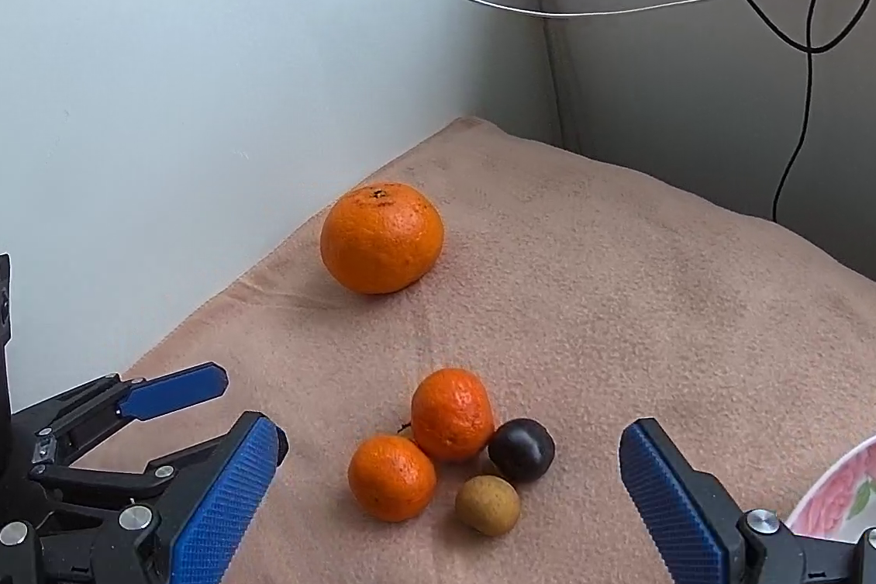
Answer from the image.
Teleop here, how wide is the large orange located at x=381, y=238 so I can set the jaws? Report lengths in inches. I'd put it at 2.9 in.
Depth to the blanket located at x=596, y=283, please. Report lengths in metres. Roughly 0.248 m from the viewpoint.
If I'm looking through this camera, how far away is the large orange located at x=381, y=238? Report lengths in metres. Somewhere near 0.258 m.
